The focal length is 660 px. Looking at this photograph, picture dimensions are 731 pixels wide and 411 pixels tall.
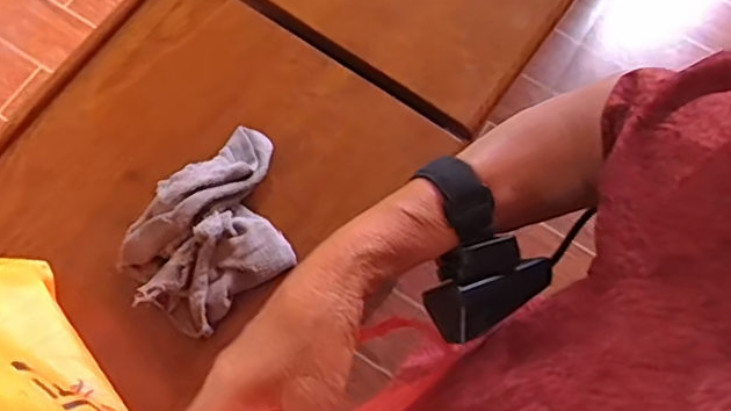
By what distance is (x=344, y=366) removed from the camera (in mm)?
314

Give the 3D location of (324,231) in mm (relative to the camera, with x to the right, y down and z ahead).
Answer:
(-40, 25, 637)

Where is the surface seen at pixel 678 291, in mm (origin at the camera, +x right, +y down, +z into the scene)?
(126, 35, 268)

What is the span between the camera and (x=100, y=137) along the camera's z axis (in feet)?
2.171

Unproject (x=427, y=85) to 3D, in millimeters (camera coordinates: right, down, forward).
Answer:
(63, -122, 674)

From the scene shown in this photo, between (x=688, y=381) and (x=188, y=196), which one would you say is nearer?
(x=688, y=381)

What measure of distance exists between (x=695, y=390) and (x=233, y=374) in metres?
0.193

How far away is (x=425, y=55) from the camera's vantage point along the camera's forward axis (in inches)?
26.90

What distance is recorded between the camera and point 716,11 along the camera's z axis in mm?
1257

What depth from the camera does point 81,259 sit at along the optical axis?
2.077 ft

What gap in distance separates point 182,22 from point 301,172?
8.01 inches

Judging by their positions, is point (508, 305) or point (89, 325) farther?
point (89, 325)

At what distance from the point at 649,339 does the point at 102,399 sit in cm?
41.0

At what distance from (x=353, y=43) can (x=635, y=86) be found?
0.390 meters

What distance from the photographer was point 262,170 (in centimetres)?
63.5

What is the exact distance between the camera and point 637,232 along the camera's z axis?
0.310m

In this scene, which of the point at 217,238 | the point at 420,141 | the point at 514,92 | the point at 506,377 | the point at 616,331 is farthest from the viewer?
the point at 514,92

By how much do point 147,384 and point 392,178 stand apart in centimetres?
30.1

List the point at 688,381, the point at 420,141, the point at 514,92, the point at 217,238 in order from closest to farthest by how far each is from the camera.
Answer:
the point at 688,381
the point at 217,238
the point at 420,141
the point at 514,92

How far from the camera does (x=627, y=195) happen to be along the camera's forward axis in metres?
0.316

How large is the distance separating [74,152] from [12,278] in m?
0.158

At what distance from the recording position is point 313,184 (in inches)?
25.56

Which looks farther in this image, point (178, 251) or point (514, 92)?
point (514, 92)
